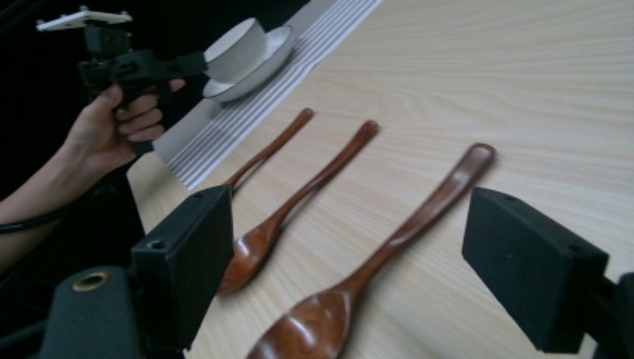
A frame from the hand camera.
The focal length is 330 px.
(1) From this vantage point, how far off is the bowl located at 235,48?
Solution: 45.7 cm.
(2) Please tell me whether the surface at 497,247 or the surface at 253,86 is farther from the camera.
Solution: The surface at 253,86 is the more distant one.
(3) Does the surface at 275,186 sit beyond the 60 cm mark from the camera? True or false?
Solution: false
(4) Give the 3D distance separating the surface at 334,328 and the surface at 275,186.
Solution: I'd say 15.5 cm.
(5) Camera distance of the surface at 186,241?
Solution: 7.0 cm.
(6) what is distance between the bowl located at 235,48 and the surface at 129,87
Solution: approx 15.2 cm
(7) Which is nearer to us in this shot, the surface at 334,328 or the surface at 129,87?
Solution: Going with the surface at 334,328.
